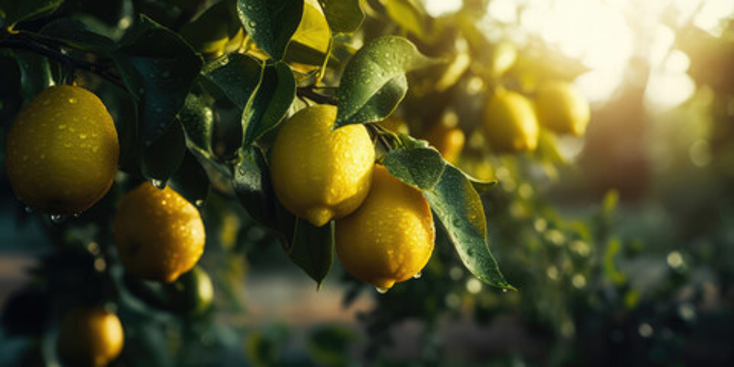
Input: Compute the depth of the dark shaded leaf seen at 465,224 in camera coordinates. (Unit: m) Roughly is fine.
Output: Close to 0.58 metres.
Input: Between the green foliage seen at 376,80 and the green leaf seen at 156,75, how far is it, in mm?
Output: roughly 131 millimetres
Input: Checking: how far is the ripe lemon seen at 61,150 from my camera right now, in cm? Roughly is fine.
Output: Somewhere near 57 centimetres.
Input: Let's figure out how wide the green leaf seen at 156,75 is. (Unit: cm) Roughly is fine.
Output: Around 4 centimetres, I'd say.
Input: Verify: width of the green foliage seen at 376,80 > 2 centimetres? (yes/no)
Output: Yes.
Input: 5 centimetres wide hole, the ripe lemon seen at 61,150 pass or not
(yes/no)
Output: No.
